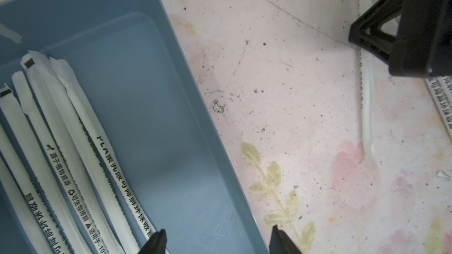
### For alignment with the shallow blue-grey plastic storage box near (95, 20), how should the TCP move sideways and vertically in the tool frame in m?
Needs 0.102 metres left and 0.095 metres up to point at the shallow blue-grey plastic storage box near (95, 20).

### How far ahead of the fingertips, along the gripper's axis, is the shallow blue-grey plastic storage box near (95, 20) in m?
Around 0.118 metres to go.

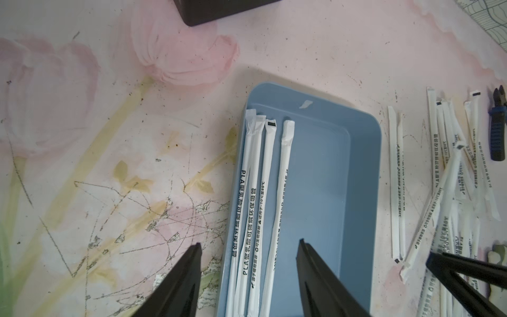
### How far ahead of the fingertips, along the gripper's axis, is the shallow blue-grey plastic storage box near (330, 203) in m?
Around 0.127 metres to go.

